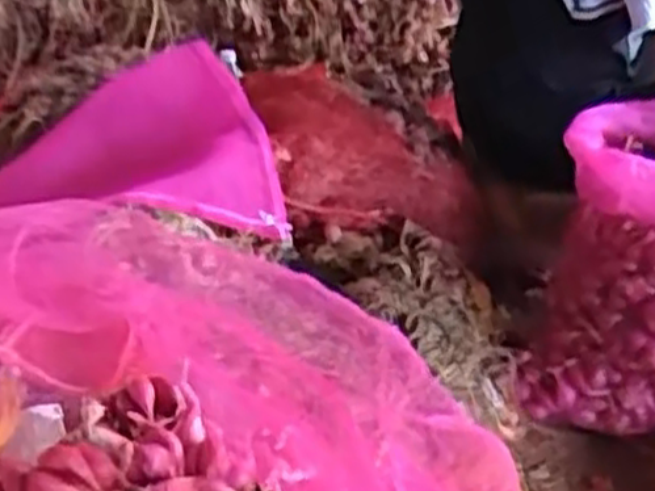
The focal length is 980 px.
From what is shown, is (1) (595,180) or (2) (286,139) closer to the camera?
(1) (595,180)

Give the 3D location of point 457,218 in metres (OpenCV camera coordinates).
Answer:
(0.201, -0.042, 1.503)

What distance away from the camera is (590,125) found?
4.314ft

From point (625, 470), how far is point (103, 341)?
714mm

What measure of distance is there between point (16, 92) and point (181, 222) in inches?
18.34

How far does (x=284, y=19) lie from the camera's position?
2.095 metres

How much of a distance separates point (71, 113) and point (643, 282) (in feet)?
2.892

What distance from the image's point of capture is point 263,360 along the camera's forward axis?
1210 millimetres

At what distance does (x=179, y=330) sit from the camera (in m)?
1.177

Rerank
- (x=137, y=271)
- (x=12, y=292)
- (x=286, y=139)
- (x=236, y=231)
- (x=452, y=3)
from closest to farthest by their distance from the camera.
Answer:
(x=12, y=292) → (x=137, y=271) → (x=236, y=231) → (x=286, y=139) → (x=452, y=3)

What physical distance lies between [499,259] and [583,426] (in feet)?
1.136

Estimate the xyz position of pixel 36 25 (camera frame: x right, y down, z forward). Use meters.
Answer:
(-0.555, -0.420, 1.898)

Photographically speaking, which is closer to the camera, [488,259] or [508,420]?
[508,420]

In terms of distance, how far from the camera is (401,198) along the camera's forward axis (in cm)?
147.3

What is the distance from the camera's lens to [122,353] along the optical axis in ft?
3.363

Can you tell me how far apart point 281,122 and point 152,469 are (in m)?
1.140

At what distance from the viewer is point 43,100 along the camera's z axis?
149.9 cm

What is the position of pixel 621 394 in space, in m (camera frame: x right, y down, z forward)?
(0.374, 0.190, 1.226)

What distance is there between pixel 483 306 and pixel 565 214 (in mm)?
230

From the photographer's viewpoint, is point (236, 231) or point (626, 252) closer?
point (626, 252)

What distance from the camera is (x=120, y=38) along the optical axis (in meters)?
1.909

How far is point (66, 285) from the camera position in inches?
22.02

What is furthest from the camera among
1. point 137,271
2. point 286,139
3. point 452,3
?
point 452,3
